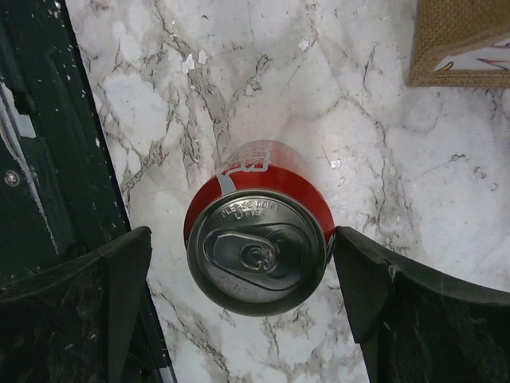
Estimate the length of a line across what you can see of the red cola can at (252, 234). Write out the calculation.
True size ≈ 6.0 cm
Edges: (188, 267), (323, 198)
Size in the image = sqrt((323 - 188)^2 + (267 - 198)^2) = 152 px
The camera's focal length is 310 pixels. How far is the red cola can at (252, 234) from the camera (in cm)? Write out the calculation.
Distance from the camera = focal length * true size / size in the image = 310 * 6.0 / 152 = 12.2 cm
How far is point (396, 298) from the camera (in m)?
0.085
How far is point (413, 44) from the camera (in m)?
0.200
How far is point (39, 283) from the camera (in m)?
0.082
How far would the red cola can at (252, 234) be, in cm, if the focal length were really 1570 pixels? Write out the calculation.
Distance from the camera = focal length * true size / size in the image = 1570 * 6.0 / 152 = 62.0 cm
